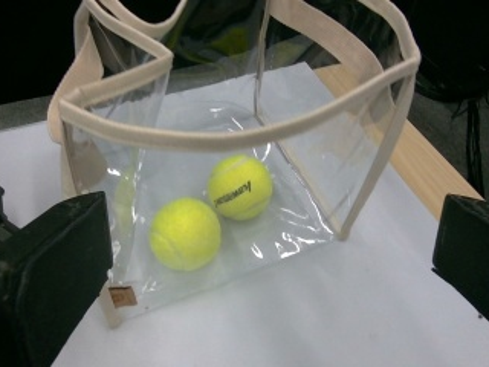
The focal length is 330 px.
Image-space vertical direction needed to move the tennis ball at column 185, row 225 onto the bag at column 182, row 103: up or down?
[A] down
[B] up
[B] up
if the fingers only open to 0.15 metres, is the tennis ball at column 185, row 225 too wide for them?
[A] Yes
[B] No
[B] No
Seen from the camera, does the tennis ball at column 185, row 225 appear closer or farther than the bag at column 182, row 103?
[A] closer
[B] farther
[A] closer
